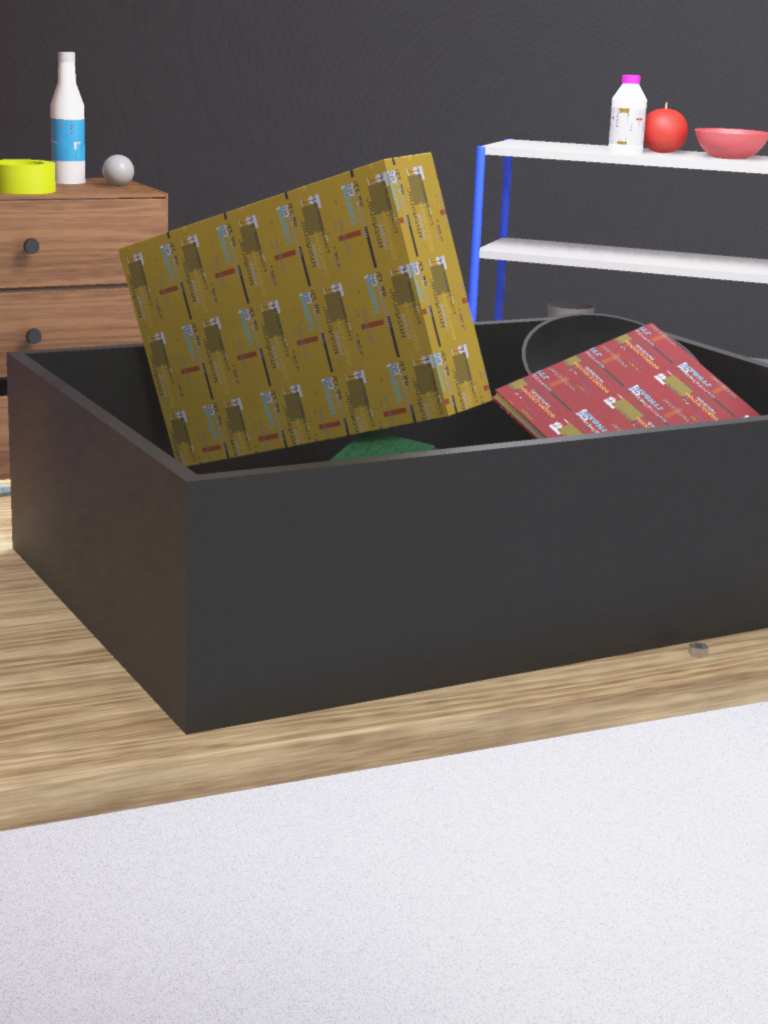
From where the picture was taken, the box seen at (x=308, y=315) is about 1.22 m away.
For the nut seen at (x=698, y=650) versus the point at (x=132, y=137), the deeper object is the point at (x=132, y=137).
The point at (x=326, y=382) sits 1.23 m from the camera.
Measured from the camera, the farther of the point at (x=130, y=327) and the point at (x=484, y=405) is the point at (x=130, y=327).
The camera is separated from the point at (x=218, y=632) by 1.03 m.
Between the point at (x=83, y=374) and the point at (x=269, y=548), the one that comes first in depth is the point at (x=269, y=548).
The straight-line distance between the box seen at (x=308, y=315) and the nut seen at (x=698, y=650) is 0.38 m.
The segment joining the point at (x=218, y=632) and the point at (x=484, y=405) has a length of 0.58 m.
